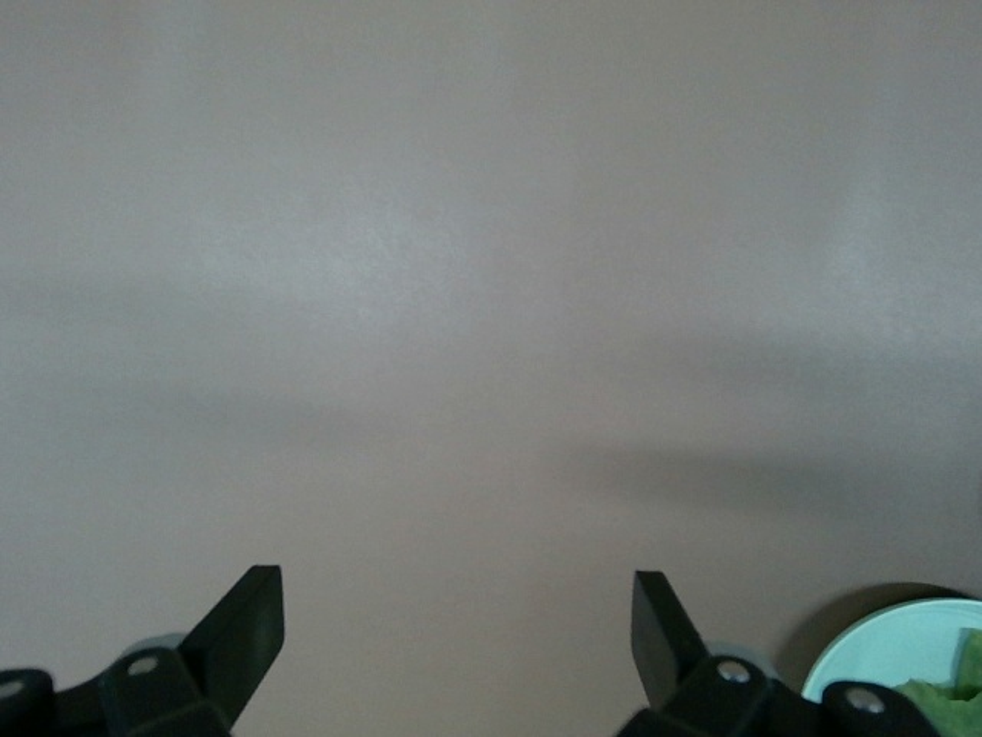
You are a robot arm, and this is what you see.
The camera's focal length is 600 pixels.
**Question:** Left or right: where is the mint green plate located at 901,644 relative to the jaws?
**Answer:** Confirmed: right.

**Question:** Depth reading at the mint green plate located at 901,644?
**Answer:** 16 inches, roughly.

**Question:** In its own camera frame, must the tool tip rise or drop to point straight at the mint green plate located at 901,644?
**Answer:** The answer is down.

